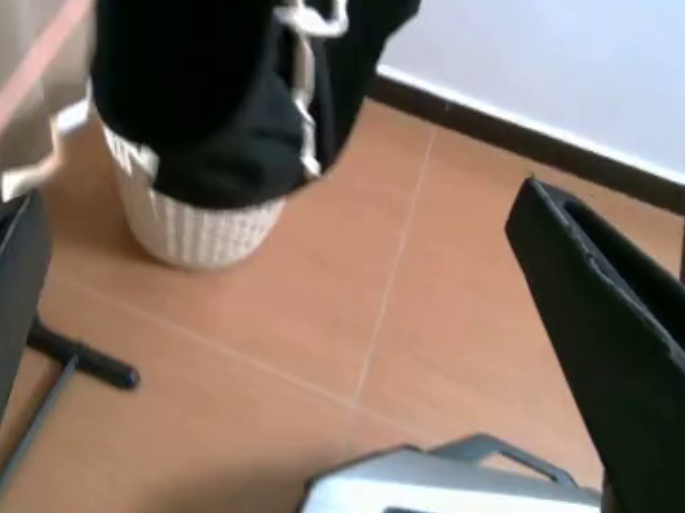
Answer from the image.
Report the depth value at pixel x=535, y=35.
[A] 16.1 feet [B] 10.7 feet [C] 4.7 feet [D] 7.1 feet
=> C
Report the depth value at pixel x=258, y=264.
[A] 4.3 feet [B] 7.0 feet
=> A
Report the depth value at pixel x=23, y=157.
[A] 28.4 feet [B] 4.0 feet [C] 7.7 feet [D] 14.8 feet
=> B
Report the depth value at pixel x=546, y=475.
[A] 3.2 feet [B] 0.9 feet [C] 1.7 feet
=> A
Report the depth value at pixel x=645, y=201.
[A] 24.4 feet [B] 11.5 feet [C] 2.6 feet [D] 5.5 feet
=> D
